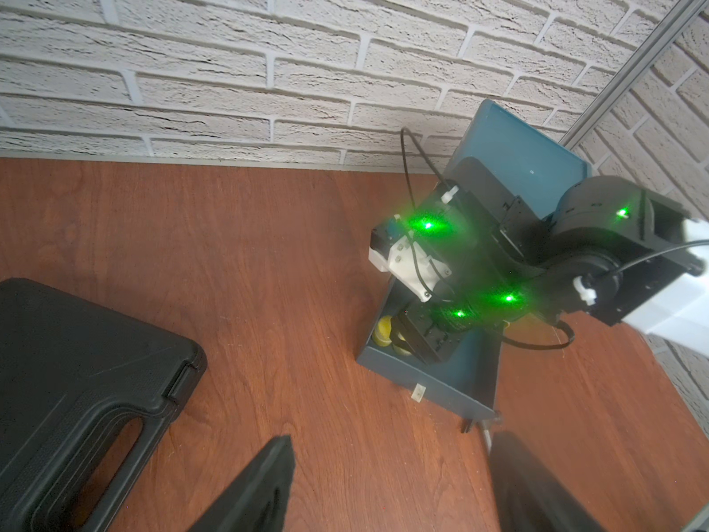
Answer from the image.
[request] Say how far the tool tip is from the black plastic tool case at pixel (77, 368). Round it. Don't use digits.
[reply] Thirty-four centimetres.
